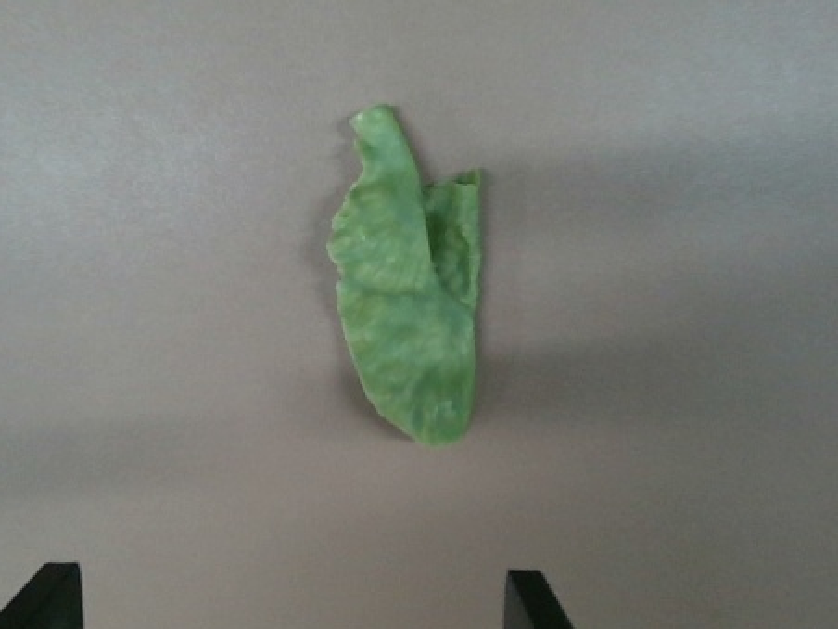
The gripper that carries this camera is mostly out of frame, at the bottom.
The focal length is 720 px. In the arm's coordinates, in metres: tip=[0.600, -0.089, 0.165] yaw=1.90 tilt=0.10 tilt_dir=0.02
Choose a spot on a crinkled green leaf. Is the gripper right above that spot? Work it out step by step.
Crinkled green leaf: pixel (405, 242)
Where the gripper would land: (328, 402)
Gap right in the image ≈ 0.034 m
Gap up in the image ≈ 0.074 m
Image right, in the arm's axes = (cos(yaw), sin(yaw)) = (cos(1.90), sin(1.90)) = (-0.323, 0.946)
Image up, in the arm's axes = (-sin(yaw), cos(yaw)) = (-0.946, -0.323)
Move = gap right · image right + gap up · image up = 0.034 · (-0.323, 0.946) + 0.074 · (-0.946, -0.323) = (-0.081, 0.008) m
Target = tip + move = (0.600, -0.089) + (-0.081, 0.008) = (0.519, -0.081) m
Length of the move = √((-0.081)² + 0.008²) = 0.081 m
Lined up (within 0.02 m)? 0.081 ≥ 0.02, so no
